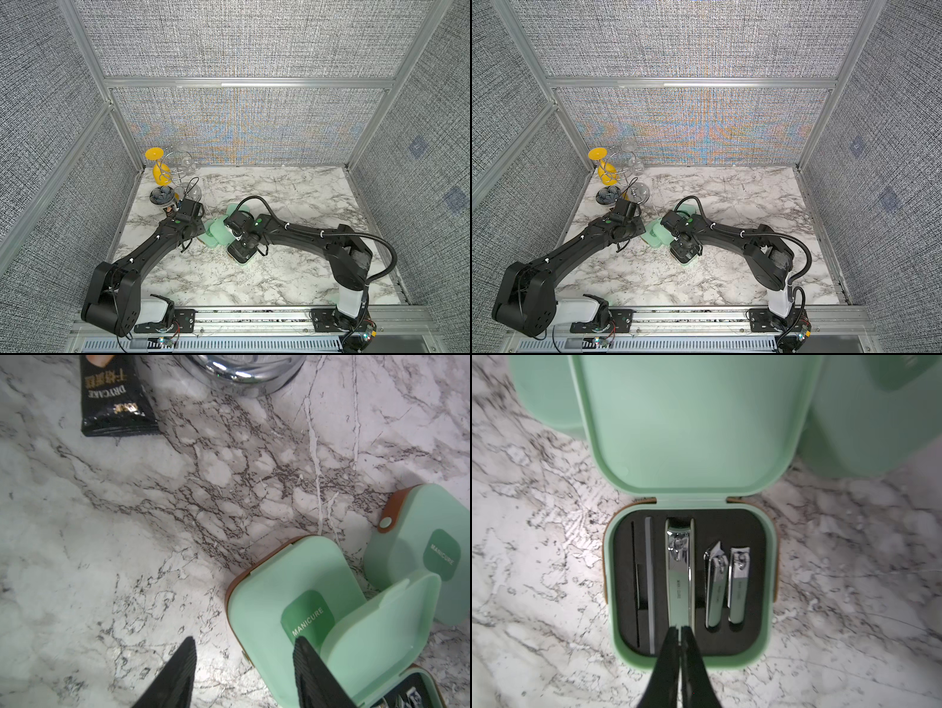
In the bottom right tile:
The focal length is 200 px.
Judging from the image, how far is the file at x=649, y=584 from the spot at x=713, y=629?
A: 0.11 m B: 0.03 m C: 0.24 m D: 0.05 m
D
Judging from the image, how far is the spot at x=860, y=617 from the spot at x=563, y=625?
A: 0.23 m B: 0.61 m C: 0.37 m D: 0.98 m
A
Judging from the image, how far is the spot at x=675, y=492 from the big clipper at x=678, y=575?
A: 0.05 m B: 0.08 m
A
Judging from the image, how far is the spot at x=862, y=373 from the spot at x=658, y=661?
A: 0.26 m B: 0.17 m
B
For this photo, is the spot at x=658, y=661 or the big clipper at x=678, y=575 closer to the camera?
A: the spot at x=658, y=661 B: the big clipper at x=678, y=575
A
